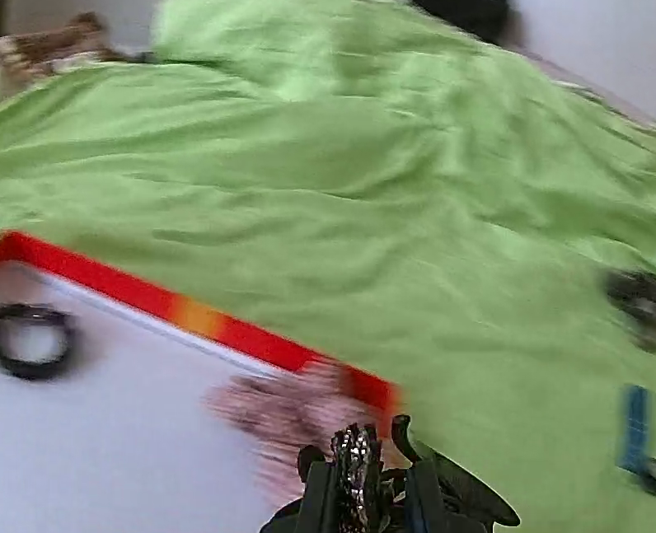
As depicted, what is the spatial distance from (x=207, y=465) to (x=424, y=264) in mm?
283

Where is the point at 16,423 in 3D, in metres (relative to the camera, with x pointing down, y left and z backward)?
(0.072, 0.161, -0.213)

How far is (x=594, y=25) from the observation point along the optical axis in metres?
0.713

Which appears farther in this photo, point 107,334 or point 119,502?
point 107,334

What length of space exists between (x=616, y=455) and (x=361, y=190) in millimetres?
346

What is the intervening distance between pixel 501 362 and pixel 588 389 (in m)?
0.088

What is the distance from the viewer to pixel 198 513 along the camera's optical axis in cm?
21.2

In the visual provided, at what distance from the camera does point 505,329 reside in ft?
1.343

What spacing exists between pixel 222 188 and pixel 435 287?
0.679 feet

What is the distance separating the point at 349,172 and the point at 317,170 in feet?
0.122

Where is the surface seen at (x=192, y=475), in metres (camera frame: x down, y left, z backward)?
(0.100, 0.068, -0.227)

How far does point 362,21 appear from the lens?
568mm

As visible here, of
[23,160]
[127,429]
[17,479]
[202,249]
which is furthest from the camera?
[23,160]

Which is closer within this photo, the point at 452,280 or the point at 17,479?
the point at 17,479

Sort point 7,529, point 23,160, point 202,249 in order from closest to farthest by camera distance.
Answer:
point 7,529 < point 202,249 < point 23,160

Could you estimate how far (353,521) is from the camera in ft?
0.325

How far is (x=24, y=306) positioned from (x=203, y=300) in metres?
0.121

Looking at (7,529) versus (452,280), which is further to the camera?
(452,280)

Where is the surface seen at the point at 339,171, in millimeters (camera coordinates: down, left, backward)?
(-96, -10, -509)

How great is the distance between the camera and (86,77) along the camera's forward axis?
19.16 inches

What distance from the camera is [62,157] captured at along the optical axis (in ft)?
1.384

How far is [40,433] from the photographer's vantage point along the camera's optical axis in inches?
8.44

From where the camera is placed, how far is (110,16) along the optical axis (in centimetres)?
90.0
